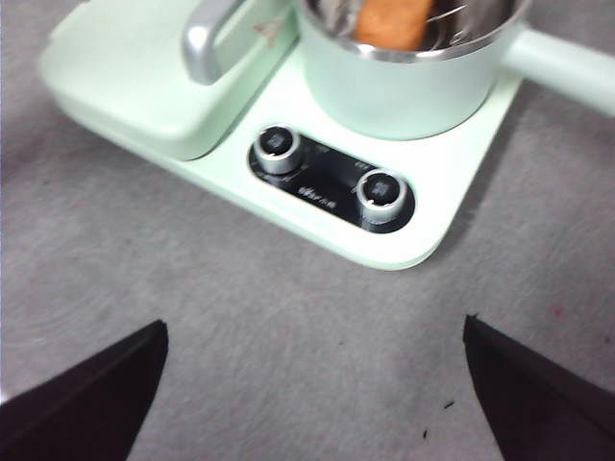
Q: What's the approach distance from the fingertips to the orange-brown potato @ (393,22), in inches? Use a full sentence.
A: The axial distance from the jaws to the orange-brown potato @ (393,22) is 8.4 in.
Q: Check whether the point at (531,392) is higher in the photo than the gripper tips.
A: No.
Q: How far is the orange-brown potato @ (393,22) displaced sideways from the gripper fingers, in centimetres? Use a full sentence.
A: The TCP must translate sideways to align with the orange-brown potato @ (393,22), by 5.1 cm to the right.
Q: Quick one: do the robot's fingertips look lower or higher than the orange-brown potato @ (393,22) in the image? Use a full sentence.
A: The robot's fingertips are lower in the image.
